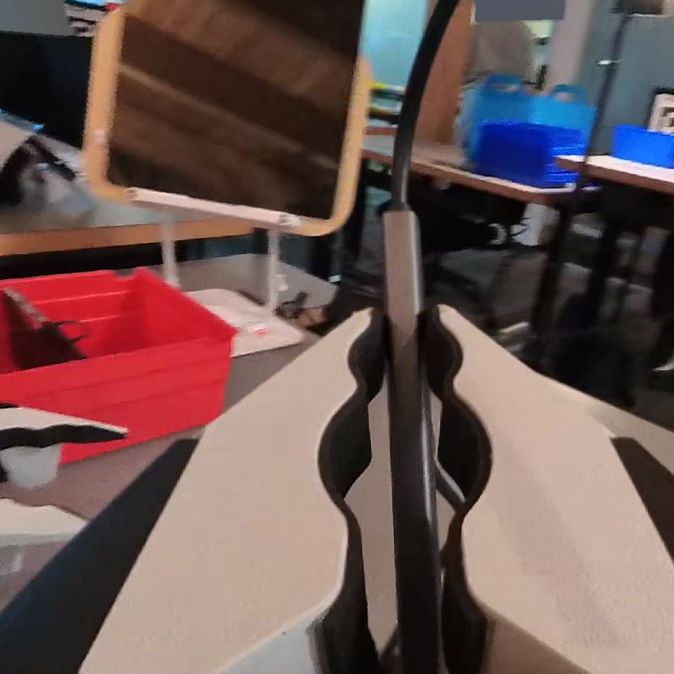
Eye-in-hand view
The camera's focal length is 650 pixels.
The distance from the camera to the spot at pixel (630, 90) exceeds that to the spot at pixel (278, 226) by 2.983 m.
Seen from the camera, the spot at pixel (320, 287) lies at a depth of 1.123 m.
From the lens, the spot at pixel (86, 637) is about 0.070 m away.
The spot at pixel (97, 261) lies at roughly 1.105 m from the camera.
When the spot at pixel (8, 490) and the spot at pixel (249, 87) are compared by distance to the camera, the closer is the spot at pixel (8, 490).
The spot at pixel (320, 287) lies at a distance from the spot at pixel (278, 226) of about 0.309 m.
